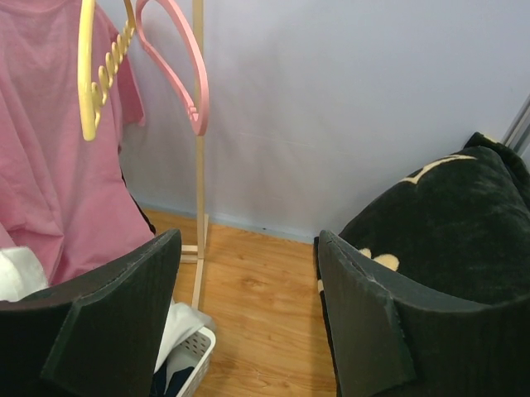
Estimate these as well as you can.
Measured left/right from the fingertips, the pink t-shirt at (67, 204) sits 28.4 centimeters to the left.
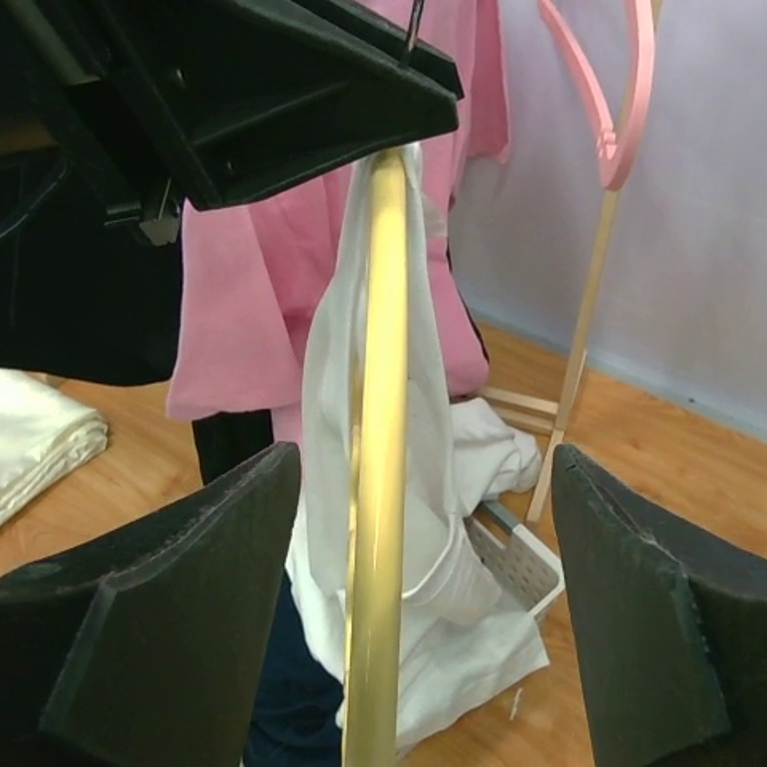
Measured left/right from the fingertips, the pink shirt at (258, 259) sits 10.8 centimeters to the left.
